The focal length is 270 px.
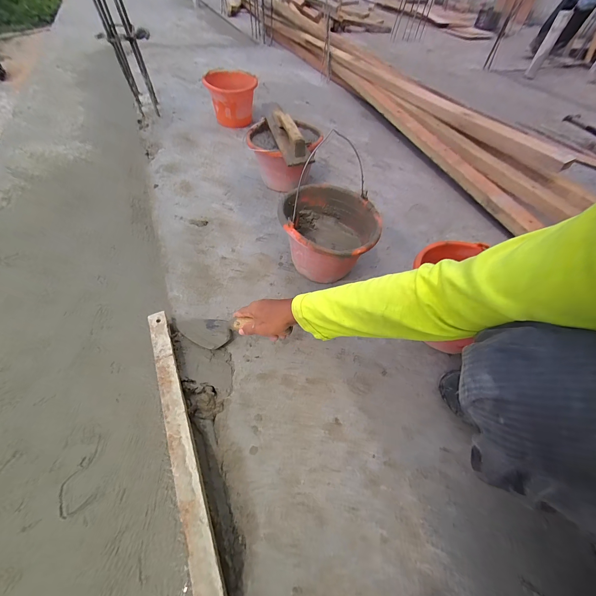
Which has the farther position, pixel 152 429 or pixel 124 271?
pixel 124 271

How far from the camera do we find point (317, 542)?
402 millimetres

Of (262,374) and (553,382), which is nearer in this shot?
(553,382)

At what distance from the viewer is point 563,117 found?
1.436 m

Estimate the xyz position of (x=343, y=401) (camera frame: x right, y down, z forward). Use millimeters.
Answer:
(89, 204, 528)

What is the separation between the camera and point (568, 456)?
0.171 metres

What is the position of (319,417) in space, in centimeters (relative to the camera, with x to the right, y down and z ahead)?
(4.1, 22.6, 50.8)

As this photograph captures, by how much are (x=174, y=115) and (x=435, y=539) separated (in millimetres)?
1778

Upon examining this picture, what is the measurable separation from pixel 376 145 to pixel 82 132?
4.413ft

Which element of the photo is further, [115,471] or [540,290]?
[115,471]

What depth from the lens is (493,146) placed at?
38.86 inches

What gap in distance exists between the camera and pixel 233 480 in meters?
0.451

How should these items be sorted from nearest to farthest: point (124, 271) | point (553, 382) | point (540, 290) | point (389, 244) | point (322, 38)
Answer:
point (553, 382), point (540, 290), point (124, 271), point (389, 244), point (322, 38)

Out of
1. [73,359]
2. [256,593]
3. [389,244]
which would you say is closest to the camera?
[256,593]

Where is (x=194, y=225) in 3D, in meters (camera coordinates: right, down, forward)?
(-0.311, -0.217, 0.809)

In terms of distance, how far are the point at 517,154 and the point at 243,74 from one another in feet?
3.679

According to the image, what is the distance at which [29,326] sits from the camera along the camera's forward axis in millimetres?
613

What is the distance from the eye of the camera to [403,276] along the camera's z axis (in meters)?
0.341

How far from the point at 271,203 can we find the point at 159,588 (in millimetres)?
905

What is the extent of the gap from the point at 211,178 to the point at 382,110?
3.140 feet

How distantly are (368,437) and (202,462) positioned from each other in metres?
0.300

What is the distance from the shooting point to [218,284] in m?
0.678

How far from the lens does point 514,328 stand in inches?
8.95
